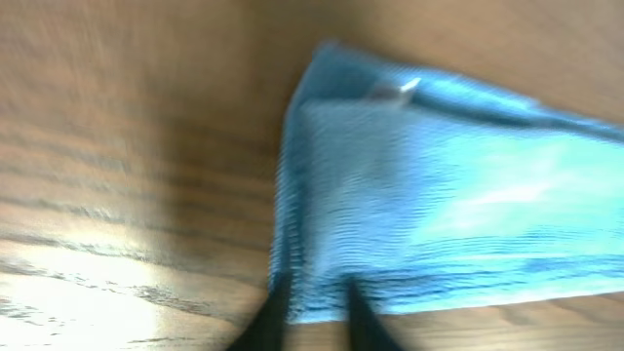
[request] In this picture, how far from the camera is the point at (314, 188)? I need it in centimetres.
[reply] Roughly 14.7 centimetres
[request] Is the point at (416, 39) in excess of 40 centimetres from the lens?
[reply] Nope
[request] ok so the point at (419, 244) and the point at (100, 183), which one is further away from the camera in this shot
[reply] The point at (419, 244)
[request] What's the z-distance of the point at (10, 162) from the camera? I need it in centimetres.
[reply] Roughly 10.8 centimetres
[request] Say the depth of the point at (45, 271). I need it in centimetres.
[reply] Roughly 11.4 centimetres
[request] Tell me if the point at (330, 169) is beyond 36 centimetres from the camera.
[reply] Nope
